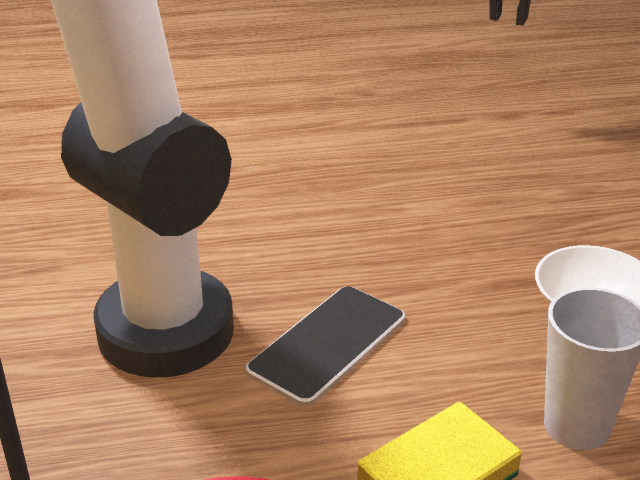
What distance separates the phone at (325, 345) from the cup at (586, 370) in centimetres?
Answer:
23.6 centimetres.
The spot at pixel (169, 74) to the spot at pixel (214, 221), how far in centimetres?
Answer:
32.3 centimetres.
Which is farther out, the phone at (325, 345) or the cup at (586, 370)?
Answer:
The phone.
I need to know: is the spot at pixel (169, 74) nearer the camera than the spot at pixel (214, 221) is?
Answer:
Yes.
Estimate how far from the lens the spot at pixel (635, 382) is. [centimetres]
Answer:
83.3 centimetres.
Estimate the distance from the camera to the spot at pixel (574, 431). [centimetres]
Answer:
75.9 centimetres.
